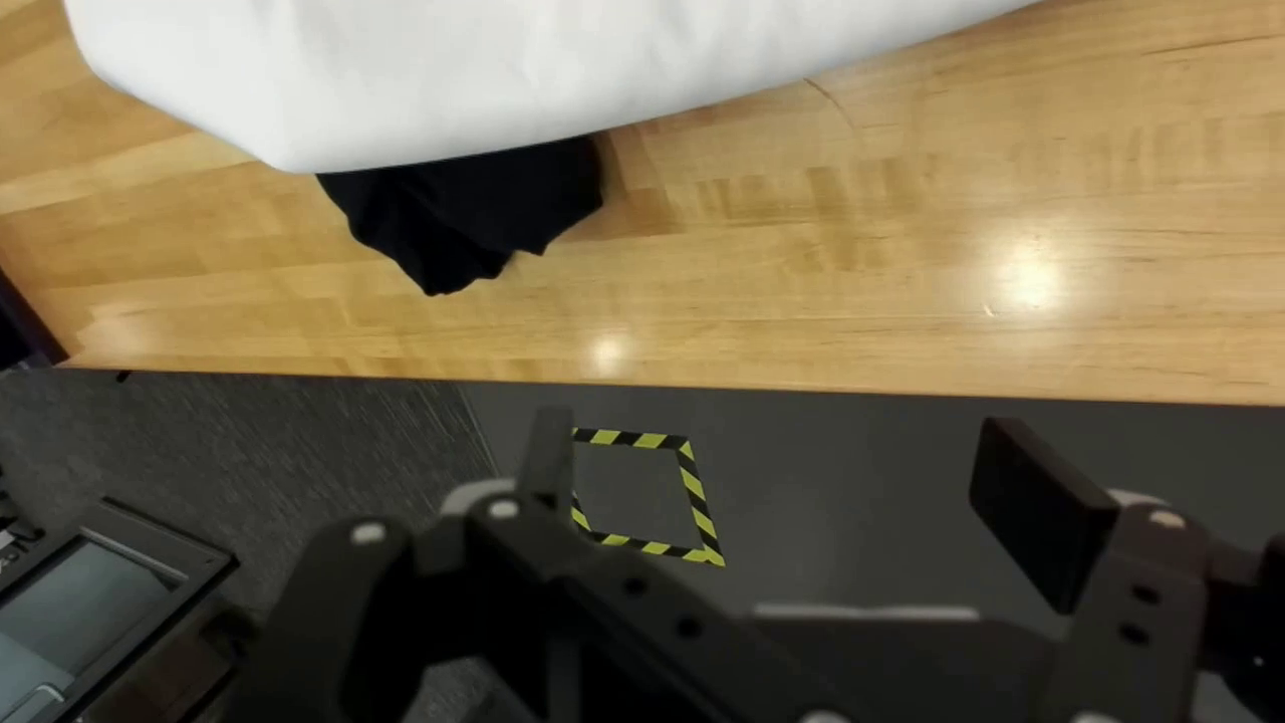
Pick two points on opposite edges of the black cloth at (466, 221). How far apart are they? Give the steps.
Real size ≈ 13.6 cm
Edge pixels: (354, 237), (601, 202)
Apparent size = √((601 - 354)² + (237 - 202)²) = 249 px
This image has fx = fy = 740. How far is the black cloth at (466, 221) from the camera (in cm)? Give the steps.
Depth = focal length · real size / apparent size = 740 · 13.6 / 249 = 40.4 cm
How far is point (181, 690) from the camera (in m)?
3.81
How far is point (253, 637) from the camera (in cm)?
389.0
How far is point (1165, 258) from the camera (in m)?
0.29
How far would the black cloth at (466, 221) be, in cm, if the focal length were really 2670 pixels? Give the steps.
Depth = focal length · real size / apparent size = 2670 · 13.6 / 249 = 145.8 cm
